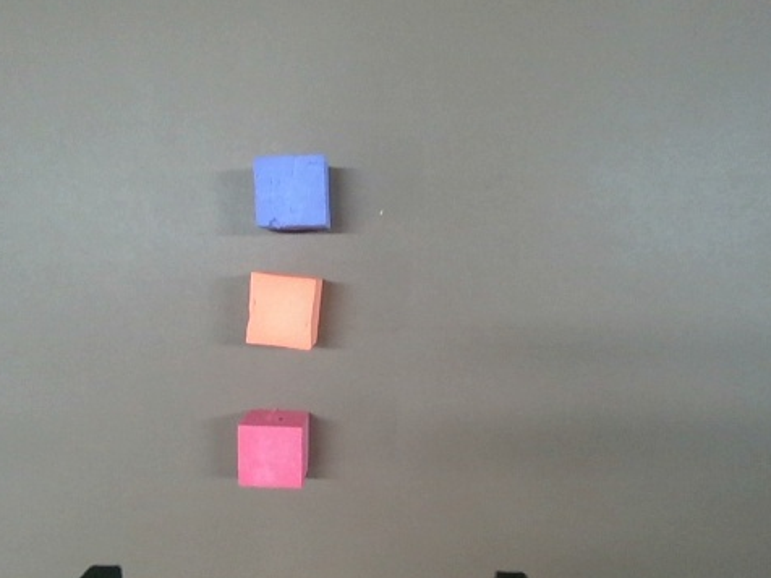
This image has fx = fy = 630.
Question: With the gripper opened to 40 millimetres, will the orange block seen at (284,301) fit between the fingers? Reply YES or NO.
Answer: NO

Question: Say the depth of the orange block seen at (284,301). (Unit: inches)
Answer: 21.8 inches

